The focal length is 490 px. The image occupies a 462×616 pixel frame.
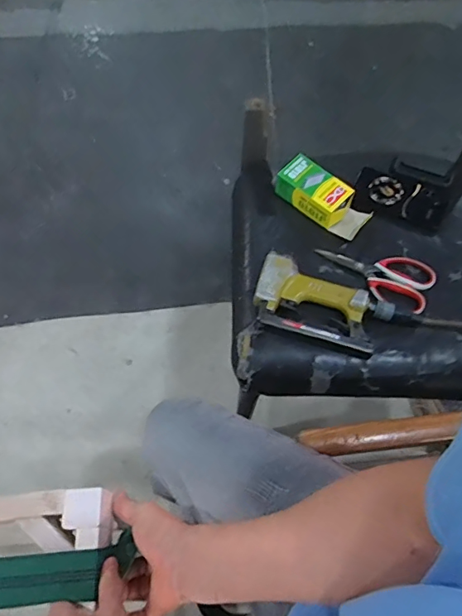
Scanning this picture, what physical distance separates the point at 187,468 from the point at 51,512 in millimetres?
157

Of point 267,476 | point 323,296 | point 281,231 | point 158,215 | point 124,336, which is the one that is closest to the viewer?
point 267,476

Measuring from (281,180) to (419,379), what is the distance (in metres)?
0.395

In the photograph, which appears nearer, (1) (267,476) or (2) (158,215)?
(1) (267,476)

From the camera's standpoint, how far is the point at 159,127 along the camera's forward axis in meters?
1.502

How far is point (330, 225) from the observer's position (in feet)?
2.750

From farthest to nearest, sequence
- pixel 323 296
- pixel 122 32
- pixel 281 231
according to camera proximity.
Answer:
pixel 122 32, pixel 281 231, pixel 323 296

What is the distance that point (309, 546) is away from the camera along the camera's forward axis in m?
0.406

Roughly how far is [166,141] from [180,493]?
1185 millimetres

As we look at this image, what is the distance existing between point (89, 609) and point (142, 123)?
1.406 m

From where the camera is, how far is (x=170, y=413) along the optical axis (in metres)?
0.664

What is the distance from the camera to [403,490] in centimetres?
39.1

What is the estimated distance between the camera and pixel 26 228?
1.461 m

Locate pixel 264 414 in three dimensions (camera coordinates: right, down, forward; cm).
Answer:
(7.8, 24.6, 114.0)

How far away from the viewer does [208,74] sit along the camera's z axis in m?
1.609

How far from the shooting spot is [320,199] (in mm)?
815

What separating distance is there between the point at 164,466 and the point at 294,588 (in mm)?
246

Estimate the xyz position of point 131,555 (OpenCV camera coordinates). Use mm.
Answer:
(-108, 268, 534)

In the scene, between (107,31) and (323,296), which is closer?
(323,296)

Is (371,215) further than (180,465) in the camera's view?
Yes

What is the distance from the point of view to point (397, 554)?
14.99 inches

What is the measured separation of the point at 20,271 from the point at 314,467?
3.506 ft

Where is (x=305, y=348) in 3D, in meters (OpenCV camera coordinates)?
(0.111, 0.061, 0.739)
